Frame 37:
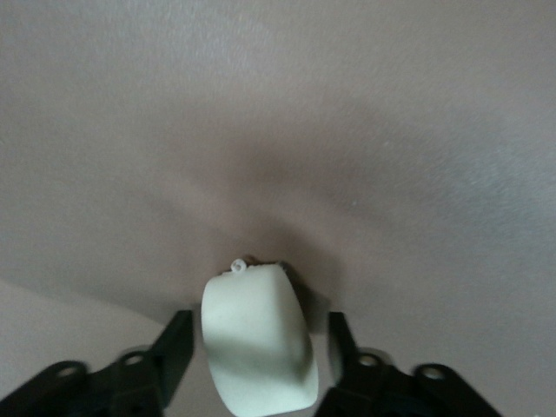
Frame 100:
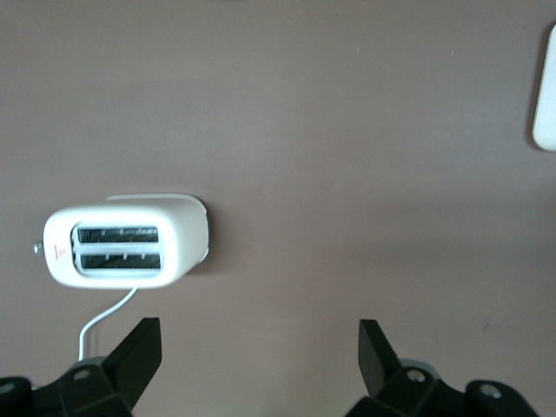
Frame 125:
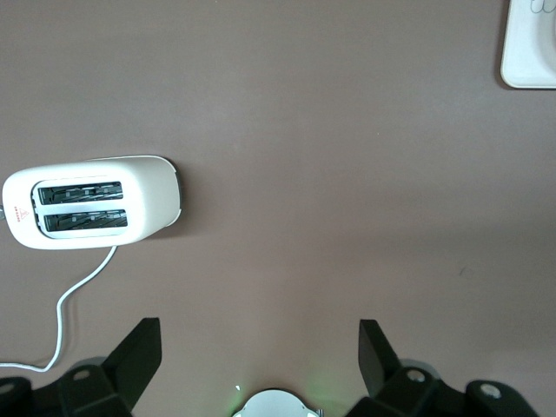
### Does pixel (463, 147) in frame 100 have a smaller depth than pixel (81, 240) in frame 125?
no

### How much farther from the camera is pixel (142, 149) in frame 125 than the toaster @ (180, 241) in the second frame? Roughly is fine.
0.12m

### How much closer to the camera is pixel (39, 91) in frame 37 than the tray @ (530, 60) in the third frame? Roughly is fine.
0.45m

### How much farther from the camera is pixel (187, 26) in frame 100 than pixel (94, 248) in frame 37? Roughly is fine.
0.47m

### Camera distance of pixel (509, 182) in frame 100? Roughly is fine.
around 0.61m

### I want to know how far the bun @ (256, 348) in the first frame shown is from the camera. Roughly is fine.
around 0.12m

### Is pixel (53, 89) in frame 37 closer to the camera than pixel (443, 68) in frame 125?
yes

